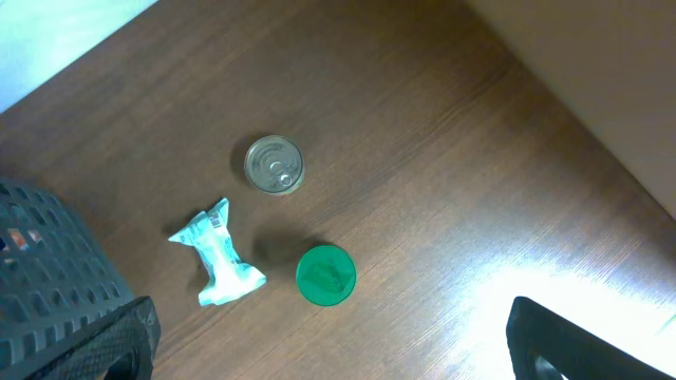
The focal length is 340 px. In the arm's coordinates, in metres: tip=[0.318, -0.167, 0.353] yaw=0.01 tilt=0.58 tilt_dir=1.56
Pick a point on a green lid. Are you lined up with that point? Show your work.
Green lid: at (327, 272)
Going straight down, the gripper lands at: (331, 261)
Offset right in the picture ≈ -0.004 m
Offset up in the picture ≈ -0.012 m
Picture right, in the arm's axes = (cos(yaw), sin(yaw)) = (cos(0.01), sin(0.01)) = (1.000, 0.010)
Picture up, in the arm's axes = (-sin(yaw), cos(yaw)) = (-0.010, 1.000)
Move = offset right × picture right + offset up × picture up = -0.004 × (1.000, 0.010) + (-0.012) × (-0.010, 1.000) = (-0.004, -0.012) m
Target = tip + move = (0.318, -0.167) + (-0.004, -0.012) = (0.314, -0.179) m
Length of the move = √((-0.004)² + (-0.012)²) = 0.013 m
Lined up (within 0.02 m)? 0.013 < 0.02, so yes
